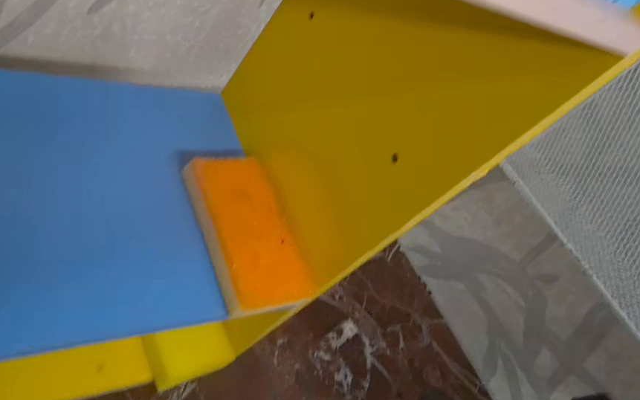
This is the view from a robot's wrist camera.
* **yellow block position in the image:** (186, 353)
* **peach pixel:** not found
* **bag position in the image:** can't see any bag
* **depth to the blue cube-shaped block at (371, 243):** not in view
